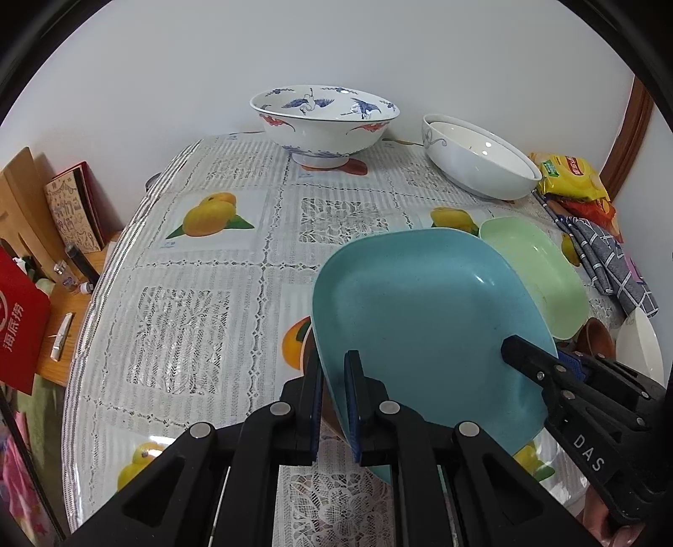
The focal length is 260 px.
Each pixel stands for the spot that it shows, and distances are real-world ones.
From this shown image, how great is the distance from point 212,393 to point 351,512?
0.361 ft

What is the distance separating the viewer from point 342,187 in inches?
10.58

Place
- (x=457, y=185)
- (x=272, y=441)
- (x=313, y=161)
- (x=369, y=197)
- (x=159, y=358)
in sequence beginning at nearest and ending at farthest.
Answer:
1. (x=272, y=441)
2. (x=159, y=358)
3. (x=369, y=197)
4. (x=313, y=161)
5. (x=457, y=185)

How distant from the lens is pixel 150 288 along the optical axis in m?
0.174

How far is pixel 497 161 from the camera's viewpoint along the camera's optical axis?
1.098 feet

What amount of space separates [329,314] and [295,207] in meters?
0.146

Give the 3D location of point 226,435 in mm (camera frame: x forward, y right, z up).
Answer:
(66, -32, -44)

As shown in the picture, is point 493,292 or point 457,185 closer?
point 493,292

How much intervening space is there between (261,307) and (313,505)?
134 mm

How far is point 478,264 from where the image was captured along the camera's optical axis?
15.9 centimetres

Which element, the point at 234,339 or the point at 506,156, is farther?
the point at 506,156

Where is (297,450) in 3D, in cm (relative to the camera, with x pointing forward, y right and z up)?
(6.4, -1.0, -4.5)

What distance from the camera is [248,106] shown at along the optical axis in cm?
31.6

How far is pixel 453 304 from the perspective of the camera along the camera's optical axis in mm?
156

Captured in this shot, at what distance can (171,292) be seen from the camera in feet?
0.574

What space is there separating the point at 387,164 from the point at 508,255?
0.646 ft

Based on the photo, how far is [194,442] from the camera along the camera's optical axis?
5.7cm
